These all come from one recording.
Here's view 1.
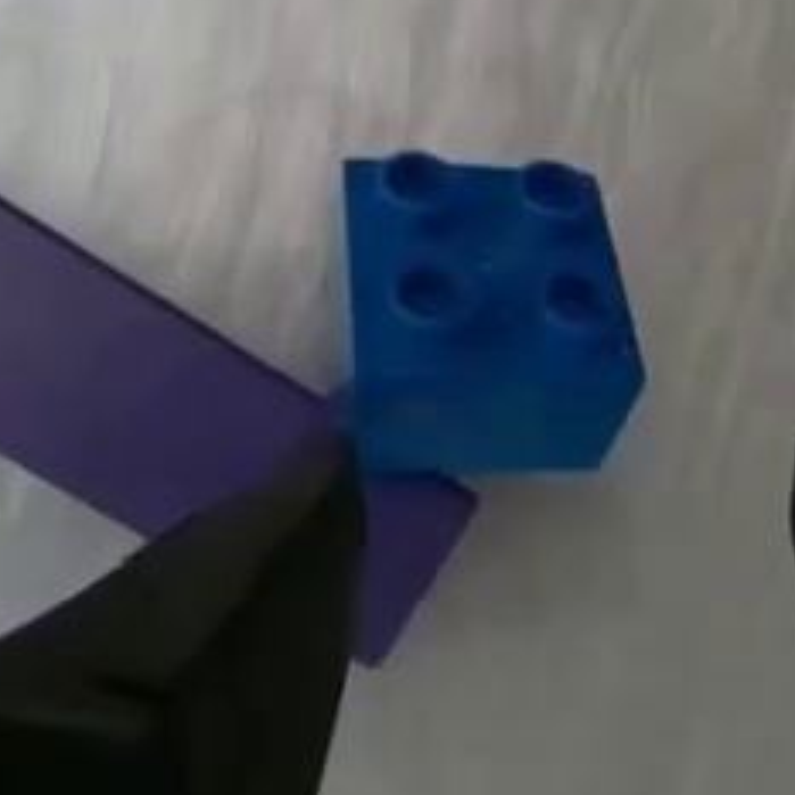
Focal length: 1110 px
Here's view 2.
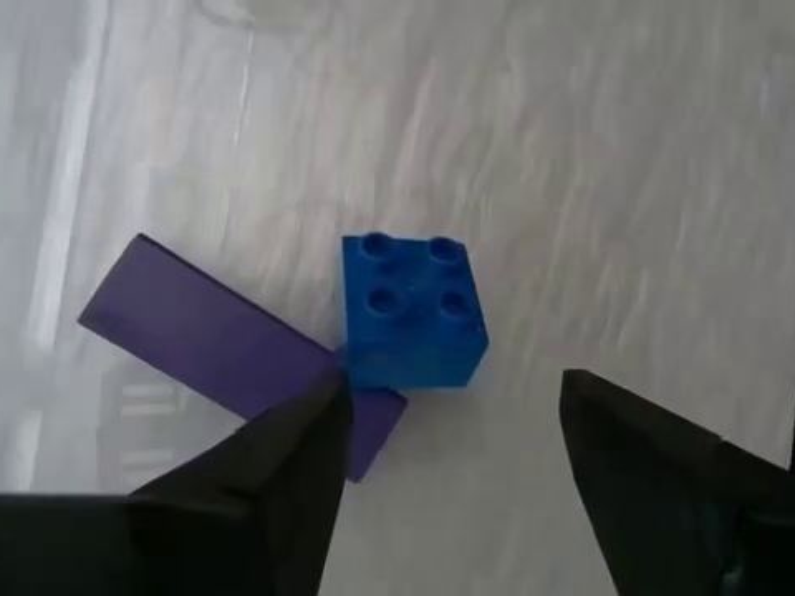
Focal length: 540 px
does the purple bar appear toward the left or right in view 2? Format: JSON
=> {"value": "left"}
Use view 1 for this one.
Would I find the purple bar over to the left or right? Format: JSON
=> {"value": "left"}
